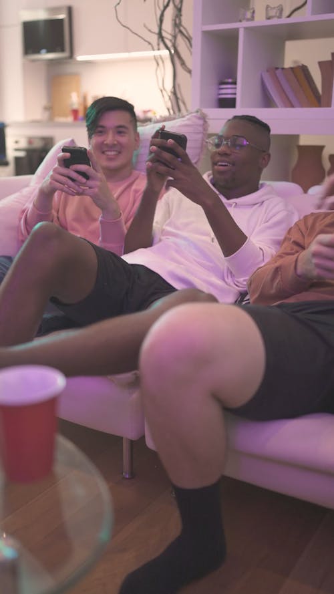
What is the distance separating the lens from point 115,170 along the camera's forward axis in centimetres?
217

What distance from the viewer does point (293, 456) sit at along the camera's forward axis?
1203 millimetres

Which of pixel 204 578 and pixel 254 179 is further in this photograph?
pixel 254 179

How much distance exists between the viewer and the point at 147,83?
489cm

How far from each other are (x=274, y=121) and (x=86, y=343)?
1.96 metres

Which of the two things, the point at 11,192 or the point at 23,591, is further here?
the point at 11,192

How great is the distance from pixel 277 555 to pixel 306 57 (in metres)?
2.99

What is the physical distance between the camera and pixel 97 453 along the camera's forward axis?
172 cm

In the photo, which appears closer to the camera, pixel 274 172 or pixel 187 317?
pixel 187 317

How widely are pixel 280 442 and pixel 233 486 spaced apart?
0.45m

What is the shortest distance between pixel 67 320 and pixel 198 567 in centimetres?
82

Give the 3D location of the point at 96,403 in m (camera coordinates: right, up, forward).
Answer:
(-0.18, -0.28, 1.51)

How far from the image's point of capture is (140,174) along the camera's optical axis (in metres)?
2.21

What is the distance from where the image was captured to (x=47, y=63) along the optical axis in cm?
549

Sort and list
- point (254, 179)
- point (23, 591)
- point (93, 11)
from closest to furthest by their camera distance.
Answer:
point (23, 591)
point (254, 179)
point (93, 11)

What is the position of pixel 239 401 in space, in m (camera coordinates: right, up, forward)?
(0.13, -0.19, 1.07)

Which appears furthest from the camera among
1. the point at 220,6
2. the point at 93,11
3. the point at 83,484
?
the point at 93,11

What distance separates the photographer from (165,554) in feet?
3.66

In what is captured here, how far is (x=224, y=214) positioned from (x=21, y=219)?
78 cm

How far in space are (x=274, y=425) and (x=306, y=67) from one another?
2.03 meters

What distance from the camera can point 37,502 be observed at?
83 cm

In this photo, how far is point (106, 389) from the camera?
149cm

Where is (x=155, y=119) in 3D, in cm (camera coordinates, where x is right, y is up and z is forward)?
(-5, 73, 240)
